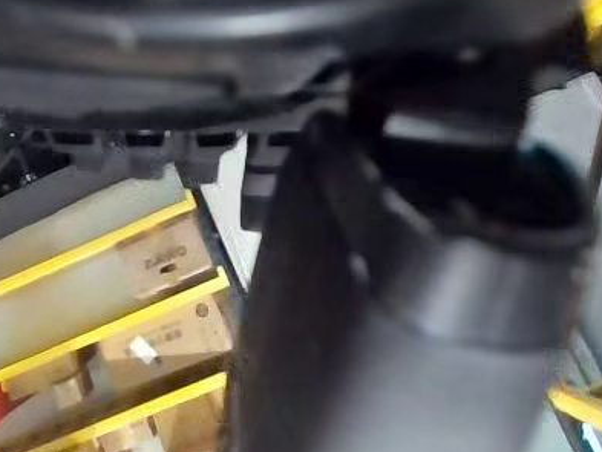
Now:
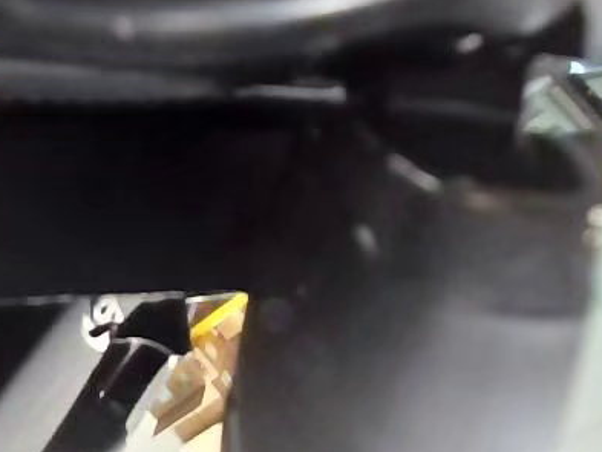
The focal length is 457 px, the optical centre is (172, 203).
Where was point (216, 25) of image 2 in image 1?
moved
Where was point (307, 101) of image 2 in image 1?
on the gripper
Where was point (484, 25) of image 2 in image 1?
on the gripper
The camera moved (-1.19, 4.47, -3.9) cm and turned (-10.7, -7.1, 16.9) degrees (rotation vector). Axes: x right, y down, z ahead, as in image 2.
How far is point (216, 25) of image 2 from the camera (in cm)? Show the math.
Match in image 1: it moved, so can't triangulate
Estimated depth ~ 5.4 cm
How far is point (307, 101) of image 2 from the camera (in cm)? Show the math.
Match in image 1: it moves with the camera, so can't triangulate
Estimated depth ~ 6.8 cm
